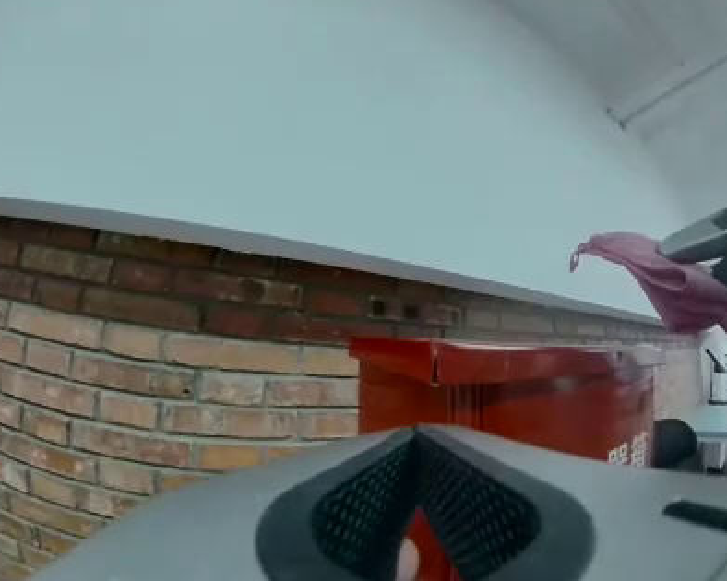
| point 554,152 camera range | 73 cm. |
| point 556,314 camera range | 76 cm. |
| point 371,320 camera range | 57 cm. |
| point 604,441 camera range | 17 cm. |
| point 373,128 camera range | 50 cm. |
